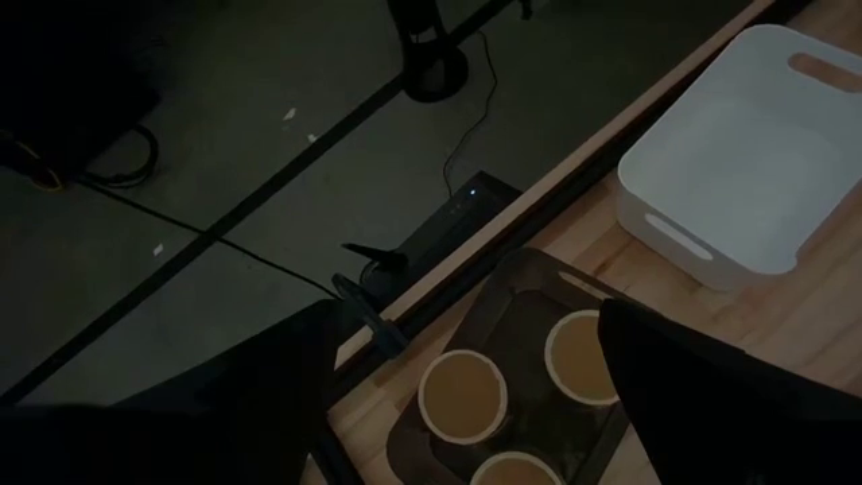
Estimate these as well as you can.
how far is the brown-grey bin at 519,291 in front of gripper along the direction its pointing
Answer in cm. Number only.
27.5
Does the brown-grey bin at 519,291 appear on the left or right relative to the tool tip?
right
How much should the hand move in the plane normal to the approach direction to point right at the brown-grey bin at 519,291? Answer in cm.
right: 6.9, down: 12.5
